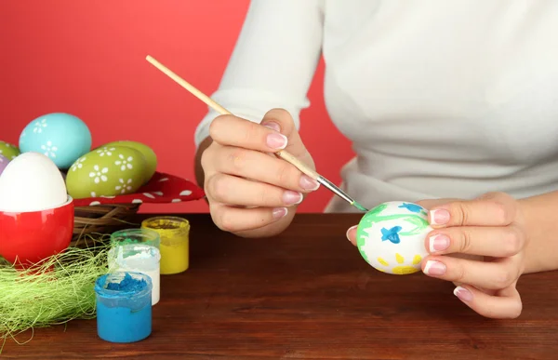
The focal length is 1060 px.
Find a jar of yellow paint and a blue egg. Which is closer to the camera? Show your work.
Jar of yellow paint: pixel (171, 242), depth ≈ 73.1 cm
Blue egg: pixel (57, 138), depth ≈ 83.5 cm
Compare the depths: 73.1 < 83.5
Closer: jar of yellow paint
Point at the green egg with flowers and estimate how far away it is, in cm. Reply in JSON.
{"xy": [106, 172], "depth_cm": 77.3}
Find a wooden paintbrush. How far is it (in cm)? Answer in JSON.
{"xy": [280, 153], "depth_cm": 70.7}
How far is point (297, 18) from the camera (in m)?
0.887
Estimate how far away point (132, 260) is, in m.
0.683
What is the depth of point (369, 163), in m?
0.933
